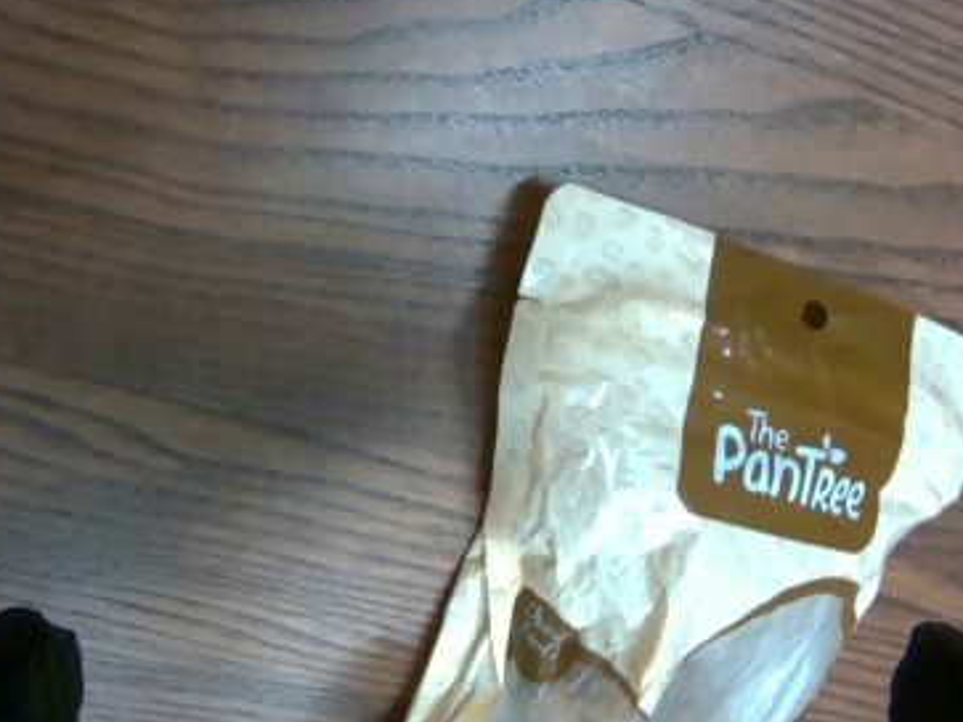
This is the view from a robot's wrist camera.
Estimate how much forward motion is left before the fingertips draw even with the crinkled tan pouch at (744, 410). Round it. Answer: Still 11 cm.
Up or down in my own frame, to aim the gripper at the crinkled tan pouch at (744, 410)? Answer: Go down.
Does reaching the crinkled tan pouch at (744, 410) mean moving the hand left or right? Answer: Right, I think.
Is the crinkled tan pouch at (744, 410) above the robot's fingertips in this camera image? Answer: Yes.
